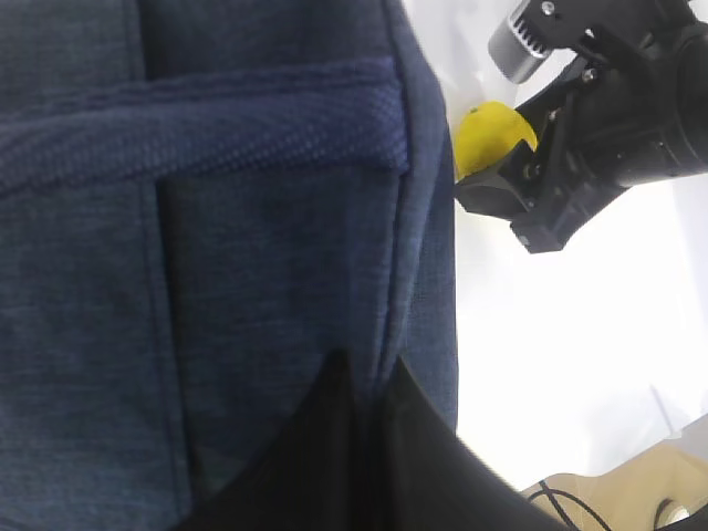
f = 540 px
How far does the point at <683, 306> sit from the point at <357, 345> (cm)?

53.6 centimeters

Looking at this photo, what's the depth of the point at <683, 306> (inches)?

21.0 inches

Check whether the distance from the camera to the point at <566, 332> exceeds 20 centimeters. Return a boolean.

true

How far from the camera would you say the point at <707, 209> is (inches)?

21.0 inches

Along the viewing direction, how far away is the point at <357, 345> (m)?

0.102 meters

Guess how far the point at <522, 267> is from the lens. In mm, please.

434 millimeters

